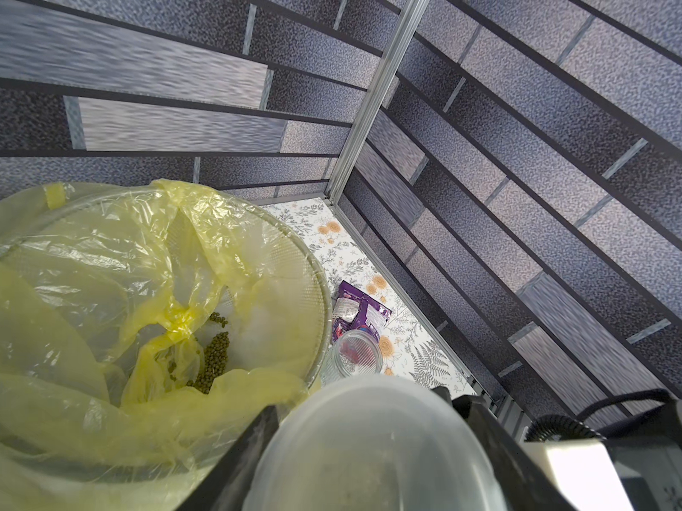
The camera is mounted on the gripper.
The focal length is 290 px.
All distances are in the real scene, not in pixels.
[request] Next, the distance between the spot at (246,19) and the spot at (429,74).
[reply] 0.388m
[request] Please tell me the depth of the spot at (510,85) as seen from the camera.
[reply] 0.523m
[request] So how far away from us is the spot at (115,464) in this picture?
[reply] 0.159m
[request] Which lies at a shorter distance from the camera: the spot at (525,35) or the spot at (212,357)?
[reply] the spot at (212,357)
[request] Please verify whether the lens is less than 0.2m from the spot at (573,31). Reply YES or NO.
[reply] NO
[request] Could you estimate how far the spot at (429,74) is from the camera?
[reply] 0.637m
[request] For this image, determine the depth of the spot at (246,19).
[reply] 0.486m
